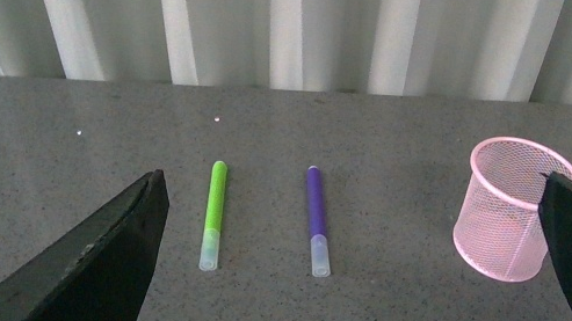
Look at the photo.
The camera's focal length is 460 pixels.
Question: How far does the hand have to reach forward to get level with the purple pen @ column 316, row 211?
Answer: Roughly 26.2 centimeters

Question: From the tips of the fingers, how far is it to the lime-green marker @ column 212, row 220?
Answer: Roughly 36.7 centimeters

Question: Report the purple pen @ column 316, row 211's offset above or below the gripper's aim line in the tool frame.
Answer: 26.2 centimeters down

